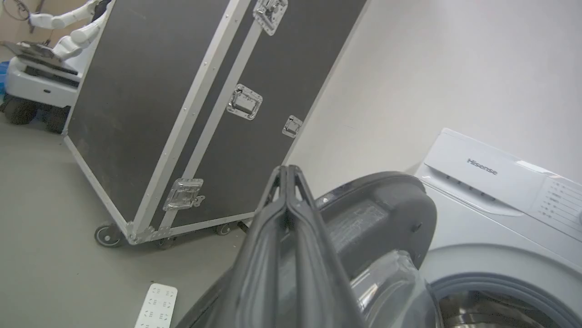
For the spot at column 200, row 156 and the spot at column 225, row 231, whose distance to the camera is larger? the spot at column 225, row 231
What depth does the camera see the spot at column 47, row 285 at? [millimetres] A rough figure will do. 614 millimetres
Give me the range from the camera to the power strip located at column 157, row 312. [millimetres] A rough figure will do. 683 millimetres
